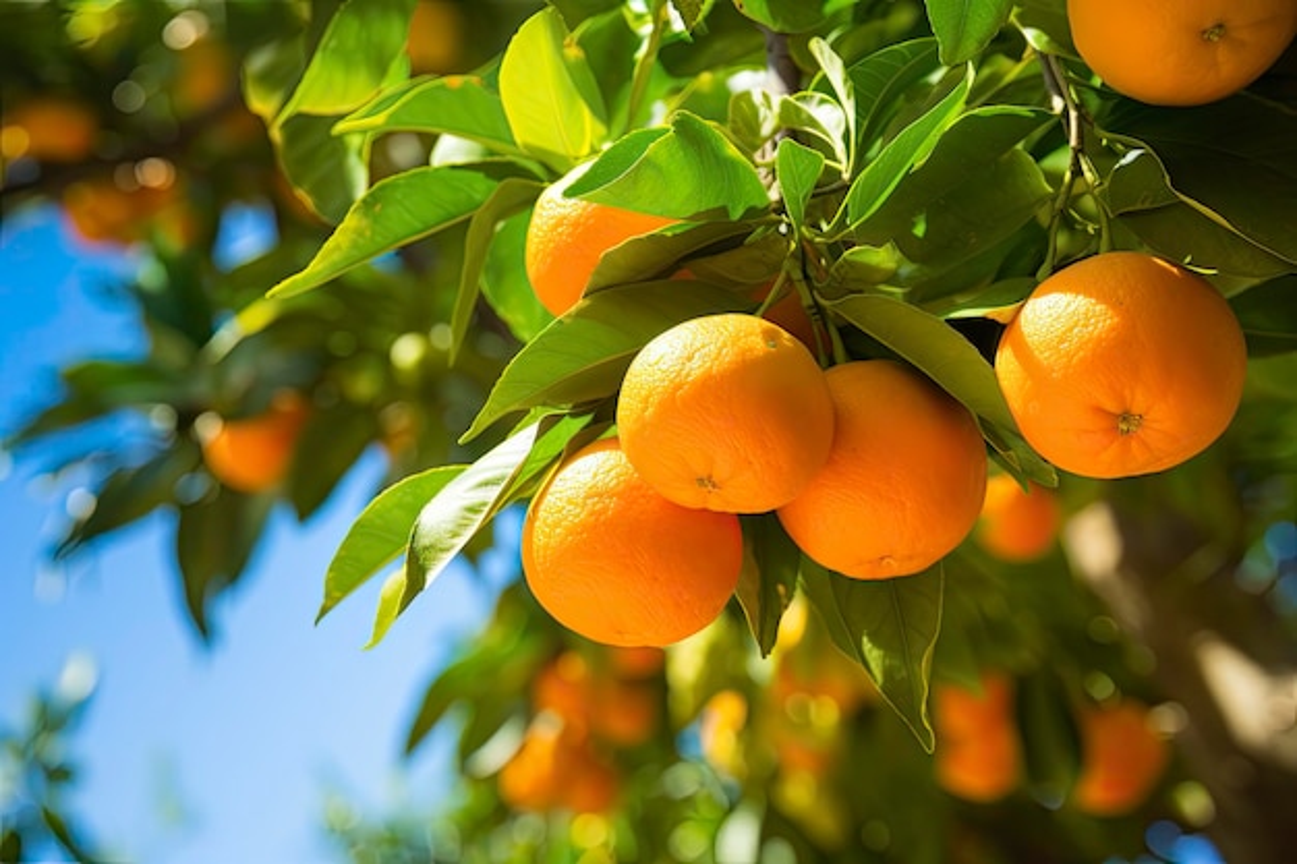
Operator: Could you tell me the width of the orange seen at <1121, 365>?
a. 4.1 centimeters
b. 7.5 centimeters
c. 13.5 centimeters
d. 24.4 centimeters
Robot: b
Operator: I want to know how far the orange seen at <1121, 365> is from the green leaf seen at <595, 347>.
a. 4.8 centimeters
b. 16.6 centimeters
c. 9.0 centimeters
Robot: b
